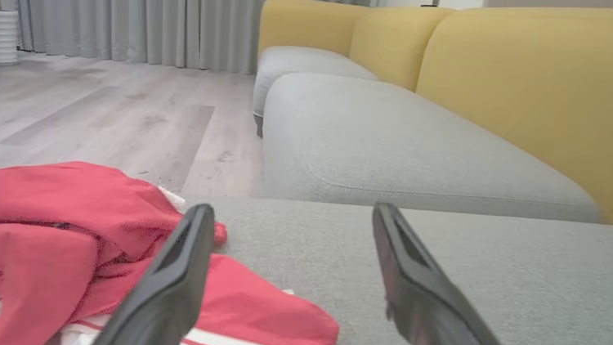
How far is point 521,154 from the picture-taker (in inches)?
33.29

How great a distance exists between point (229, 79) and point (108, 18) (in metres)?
1.220

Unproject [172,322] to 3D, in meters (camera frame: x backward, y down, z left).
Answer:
(-0.073, 0.028, 0.025)

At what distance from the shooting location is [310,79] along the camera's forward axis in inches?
54.56

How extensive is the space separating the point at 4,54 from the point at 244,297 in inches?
128.94

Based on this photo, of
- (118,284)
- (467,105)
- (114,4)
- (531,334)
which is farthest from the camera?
(114,4)

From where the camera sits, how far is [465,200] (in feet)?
2.119

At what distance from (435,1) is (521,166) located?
181.3 cm

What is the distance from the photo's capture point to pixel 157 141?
1663 millimetres

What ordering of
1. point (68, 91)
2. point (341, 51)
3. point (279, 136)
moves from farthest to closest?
1. point (341, 51)
2. point (68, 91)
3. point (279, 136)

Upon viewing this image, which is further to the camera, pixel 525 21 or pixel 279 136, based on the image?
pixel 525 21

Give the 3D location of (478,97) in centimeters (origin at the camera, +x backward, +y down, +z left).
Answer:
(-121.7, -22.4, -51.6)

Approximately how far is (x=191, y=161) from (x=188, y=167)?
55 millimetres

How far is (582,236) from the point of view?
1.476 feet

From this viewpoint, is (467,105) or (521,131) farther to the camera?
(467,105)

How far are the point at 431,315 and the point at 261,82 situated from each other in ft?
5.918

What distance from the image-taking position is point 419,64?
1687 mm

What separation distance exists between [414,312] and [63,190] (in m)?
0.244

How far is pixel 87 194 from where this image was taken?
0.815 feet

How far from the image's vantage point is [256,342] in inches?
9.10

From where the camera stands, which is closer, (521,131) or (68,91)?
(521,131)

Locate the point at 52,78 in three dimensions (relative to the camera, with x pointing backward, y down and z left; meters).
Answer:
(-2.519, -0.611, 1.635)

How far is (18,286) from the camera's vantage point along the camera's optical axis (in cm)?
18.9
